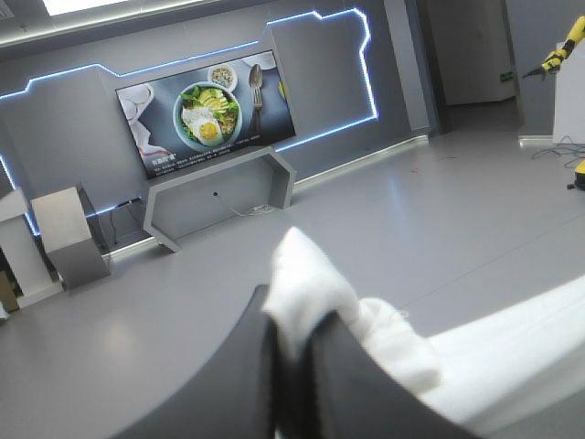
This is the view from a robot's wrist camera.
Prompt: The spot at pixel 218,423 closer than 2 cm to the lens?
Response: no

Prompt: Which one's further back, the spot at pixel 336,414 or the spot at pixel 295,394?
Response: the spot at pixel 295,394

Prompt: Report the depth value at the spot at pixel 260,300. [cm]
Response: 10 cm

